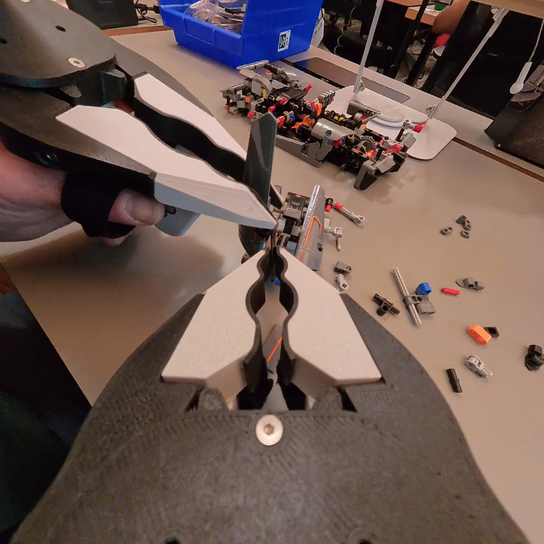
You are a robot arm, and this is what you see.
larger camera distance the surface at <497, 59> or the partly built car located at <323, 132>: surface at <497, 59>
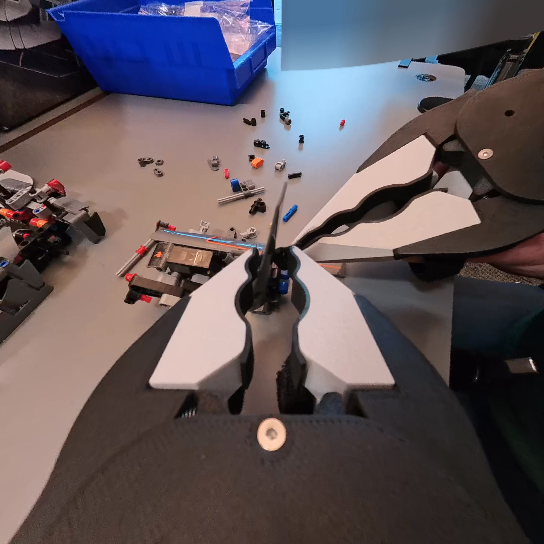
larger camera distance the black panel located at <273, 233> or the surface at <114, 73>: surface at <114, 73>
